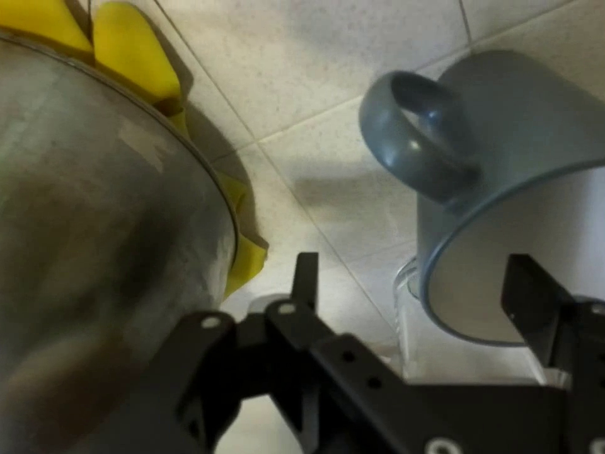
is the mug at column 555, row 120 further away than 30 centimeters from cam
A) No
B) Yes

A

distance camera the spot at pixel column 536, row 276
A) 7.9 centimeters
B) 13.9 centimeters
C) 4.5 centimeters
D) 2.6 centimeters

B

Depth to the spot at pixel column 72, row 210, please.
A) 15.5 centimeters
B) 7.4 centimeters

A

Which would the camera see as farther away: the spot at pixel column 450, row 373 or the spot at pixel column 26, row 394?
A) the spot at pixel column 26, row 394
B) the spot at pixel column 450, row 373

B

